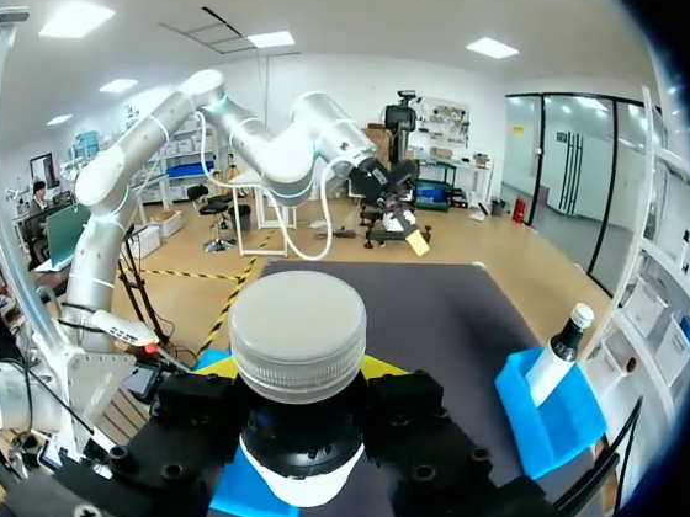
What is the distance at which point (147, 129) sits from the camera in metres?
0.408

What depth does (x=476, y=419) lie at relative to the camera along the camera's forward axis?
328mm

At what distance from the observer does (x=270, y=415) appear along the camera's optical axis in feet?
0.253

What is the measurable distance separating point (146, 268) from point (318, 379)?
105.62 inches

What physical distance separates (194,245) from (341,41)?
359.3 centimetres

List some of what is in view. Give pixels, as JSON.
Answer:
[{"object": "cap", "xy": [298, 334]}]

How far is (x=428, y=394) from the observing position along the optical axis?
0.076 m

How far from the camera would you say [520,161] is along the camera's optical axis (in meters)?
3.698

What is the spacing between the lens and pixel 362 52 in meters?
3.294

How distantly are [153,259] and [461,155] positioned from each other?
496.5 cm

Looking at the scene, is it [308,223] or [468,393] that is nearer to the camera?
[468,393]

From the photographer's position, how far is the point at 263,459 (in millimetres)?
79

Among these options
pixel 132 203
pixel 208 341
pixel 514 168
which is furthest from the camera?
pixel 514 168

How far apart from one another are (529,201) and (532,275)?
2132 millimetres

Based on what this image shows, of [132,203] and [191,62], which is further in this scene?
[191,62]

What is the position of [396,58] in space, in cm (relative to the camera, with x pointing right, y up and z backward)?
(98.1, 334.0, -337.2)

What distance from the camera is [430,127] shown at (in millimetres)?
3961

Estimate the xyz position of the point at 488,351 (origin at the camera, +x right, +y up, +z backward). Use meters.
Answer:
(0.305, -0.189, -0.461)
